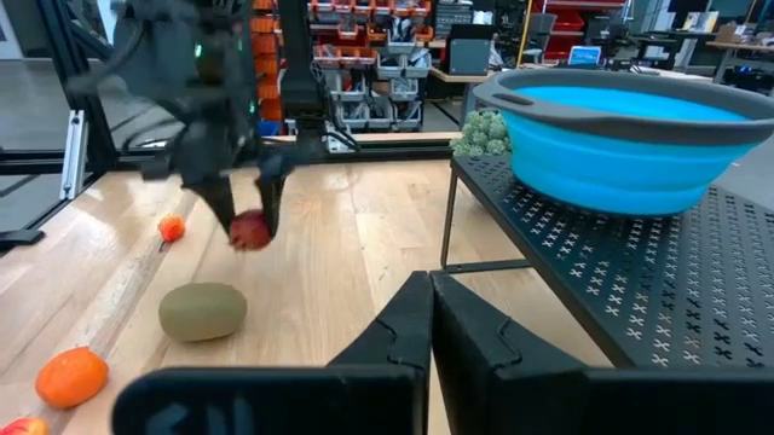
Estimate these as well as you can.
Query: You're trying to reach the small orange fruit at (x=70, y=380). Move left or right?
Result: I'd say left.
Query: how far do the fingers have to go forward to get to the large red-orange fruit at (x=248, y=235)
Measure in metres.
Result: Around 0.283m to go.
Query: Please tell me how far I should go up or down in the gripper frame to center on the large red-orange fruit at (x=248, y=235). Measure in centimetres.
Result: Shift 10.3cm down.
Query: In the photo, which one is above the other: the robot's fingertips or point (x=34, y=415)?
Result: In the photo, the robot's fingertips are above point (x=34, y=415).
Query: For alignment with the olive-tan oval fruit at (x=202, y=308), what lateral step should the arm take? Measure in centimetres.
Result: Around 16.9cm to the left.
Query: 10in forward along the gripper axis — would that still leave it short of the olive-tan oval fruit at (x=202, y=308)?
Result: No
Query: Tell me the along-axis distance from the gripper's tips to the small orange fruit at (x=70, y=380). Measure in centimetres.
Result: Around 12.5cm to go.
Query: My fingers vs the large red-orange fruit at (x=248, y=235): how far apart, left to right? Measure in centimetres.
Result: 16.0cm to the left, roughly.
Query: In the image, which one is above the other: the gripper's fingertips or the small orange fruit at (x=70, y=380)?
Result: In the image, the gripper's fingertips are above the small orange fruit at (x=70, y=380).
